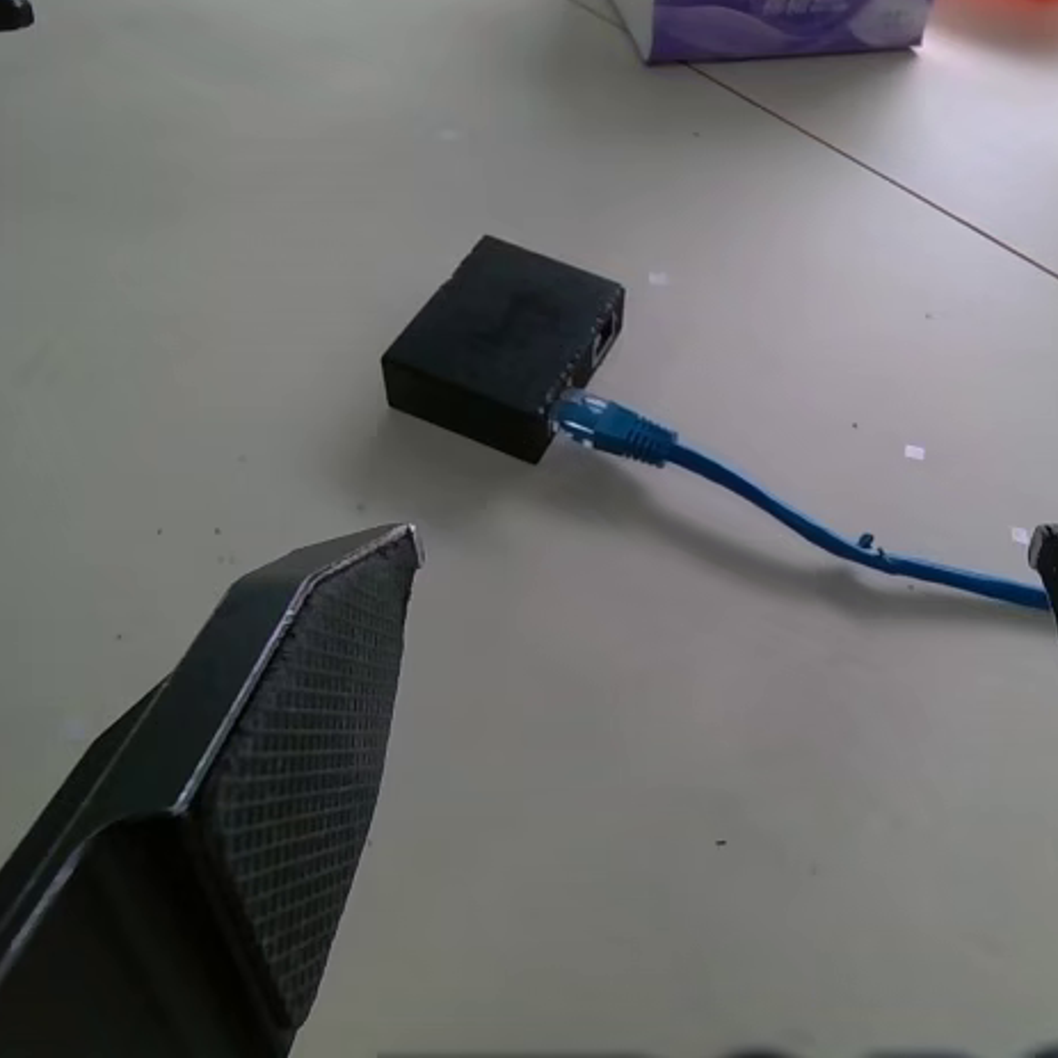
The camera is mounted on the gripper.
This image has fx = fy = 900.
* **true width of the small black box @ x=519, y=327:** 4.8 cm
